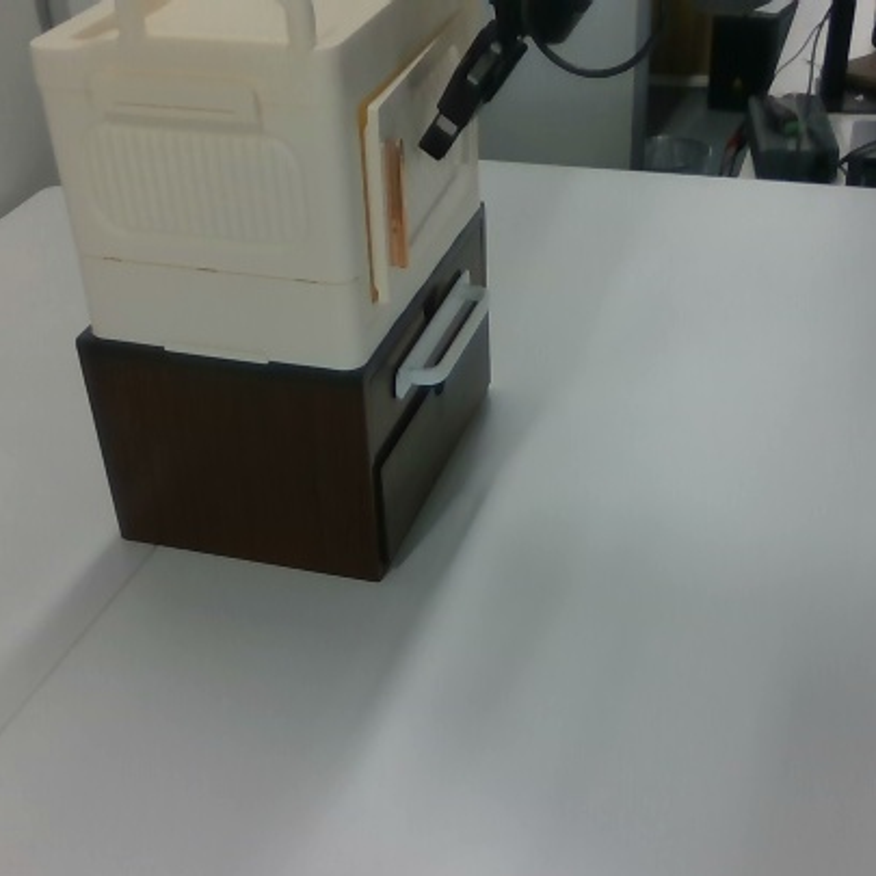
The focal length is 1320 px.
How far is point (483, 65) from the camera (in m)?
0.94
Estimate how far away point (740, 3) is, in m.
0.80
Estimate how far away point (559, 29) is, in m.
0.94
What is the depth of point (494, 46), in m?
0.95
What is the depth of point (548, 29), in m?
0.94
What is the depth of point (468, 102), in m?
0.96
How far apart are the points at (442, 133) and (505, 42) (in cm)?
9.8
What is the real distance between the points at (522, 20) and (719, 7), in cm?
16.3
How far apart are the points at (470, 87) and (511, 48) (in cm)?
4.0
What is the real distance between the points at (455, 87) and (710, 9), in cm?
20.4
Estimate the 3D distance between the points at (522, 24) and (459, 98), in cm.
6.8
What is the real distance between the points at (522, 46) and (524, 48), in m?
0.002
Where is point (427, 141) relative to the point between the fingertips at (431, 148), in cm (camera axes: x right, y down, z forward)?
-0.4, -0.1, -1.6
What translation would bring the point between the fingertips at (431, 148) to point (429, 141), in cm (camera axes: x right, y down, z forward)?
-0.2, 0.0, -1.7
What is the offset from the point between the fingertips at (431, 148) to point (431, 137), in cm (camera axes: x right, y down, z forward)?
-0.1, -0.3, -2.0
